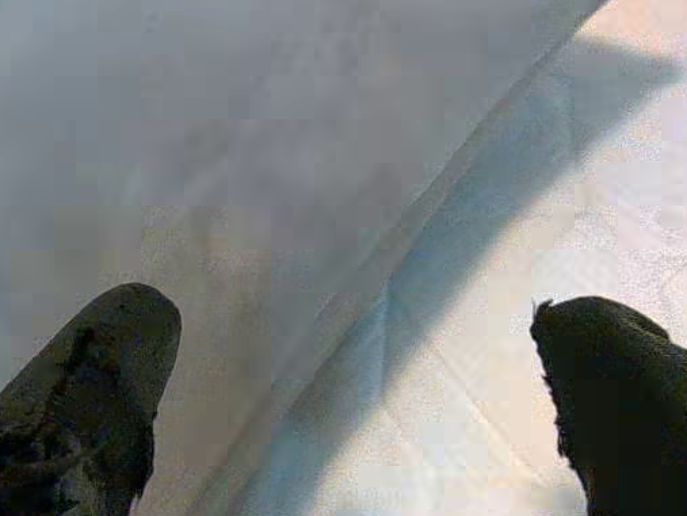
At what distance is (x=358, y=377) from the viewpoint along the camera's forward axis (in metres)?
0.230

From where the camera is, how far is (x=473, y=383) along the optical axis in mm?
223

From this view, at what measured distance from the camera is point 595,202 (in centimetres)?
25.8

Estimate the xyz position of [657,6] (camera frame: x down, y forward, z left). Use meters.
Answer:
(-0.142, 0.322, -0.177)

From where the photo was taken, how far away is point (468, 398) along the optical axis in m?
0.221

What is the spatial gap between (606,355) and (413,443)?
5.67 inches

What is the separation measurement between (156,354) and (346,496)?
0.148m

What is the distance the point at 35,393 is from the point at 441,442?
17.7cm

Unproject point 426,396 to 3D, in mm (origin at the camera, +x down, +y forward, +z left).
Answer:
(56, 224, -33)

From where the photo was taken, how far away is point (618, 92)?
0.293m

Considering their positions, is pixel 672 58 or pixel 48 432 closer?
pixel 48 432

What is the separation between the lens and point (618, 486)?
7.8 centimetres

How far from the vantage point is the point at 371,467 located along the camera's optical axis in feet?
0.702

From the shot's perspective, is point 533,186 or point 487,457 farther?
point 533,186

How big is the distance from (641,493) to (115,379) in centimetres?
7.2

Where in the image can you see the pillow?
(152,109)

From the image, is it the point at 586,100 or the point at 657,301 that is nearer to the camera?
the point at 657,301

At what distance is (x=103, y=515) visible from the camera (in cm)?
6.7
